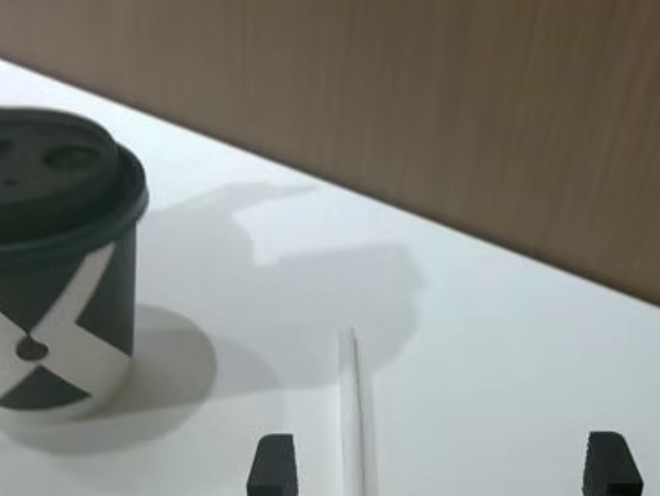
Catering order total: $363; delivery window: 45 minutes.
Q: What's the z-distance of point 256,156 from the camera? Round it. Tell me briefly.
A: The picture puts point 256,156 at a depth of 50 cm.
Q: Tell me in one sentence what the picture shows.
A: The picture shows a gripper's view of a white surface with a lidded paper cup and a thin white stick-like object on it.
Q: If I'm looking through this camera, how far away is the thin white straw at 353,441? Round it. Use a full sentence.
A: From the look of it, the thin white straw at 353,441 is 30 cm from the camera.
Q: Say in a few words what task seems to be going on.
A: Probably picking up a thin white stick
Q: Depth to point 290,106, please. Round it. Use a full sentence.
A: The estimated depth of point 290,106 from the camera is 47 cm.
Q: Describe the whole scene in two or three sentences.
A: A dark paper cup with a black lid and a pale crossing pattern stands on a white surface, partly cut off at the left. A thin white stick-like object, possibly a straw, lies between two dark gripper fingertips at the bottom. A brown wood-grain panel runs across the top, and soft shadows fall on the white surface.
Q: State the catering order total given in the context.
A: $363
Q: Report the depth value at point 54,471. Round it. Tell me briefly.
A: Point 54,471 sits 28 cm from the camera.
